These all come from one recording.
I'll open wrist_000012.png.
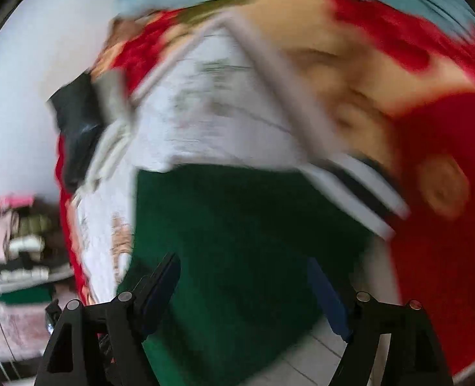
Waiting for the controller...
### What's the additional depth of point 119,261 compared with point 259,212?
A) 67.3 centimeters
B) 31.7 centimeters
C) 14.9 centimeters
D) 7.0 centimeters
C)

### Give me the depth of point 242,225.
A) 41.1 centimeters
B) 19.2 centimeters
B)

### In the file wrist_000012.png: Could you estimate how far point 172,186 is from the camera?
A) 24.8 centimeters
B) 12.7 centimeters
A)

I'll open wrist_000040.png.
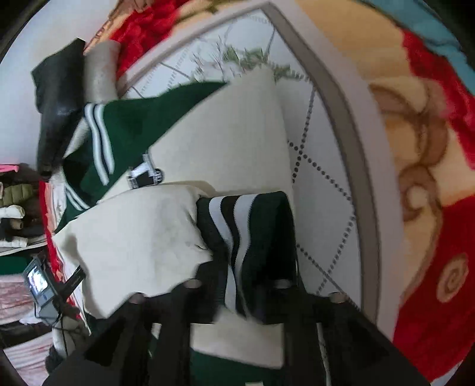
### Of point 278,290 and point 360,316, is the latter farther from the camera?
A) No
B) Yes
A)

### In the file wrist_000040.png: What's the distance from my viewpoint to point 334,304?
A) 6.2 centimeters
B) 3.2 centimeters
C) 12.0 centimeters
A)

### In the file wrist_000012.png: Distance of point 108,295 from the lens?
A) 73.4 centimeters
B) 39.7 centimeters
B)

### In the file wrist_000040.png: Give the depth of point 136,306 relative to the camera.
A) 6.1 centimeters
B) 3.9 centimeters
A)

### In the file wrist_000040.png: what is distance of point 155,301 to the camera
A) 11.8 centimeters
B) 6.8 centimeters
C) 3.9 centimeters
B)

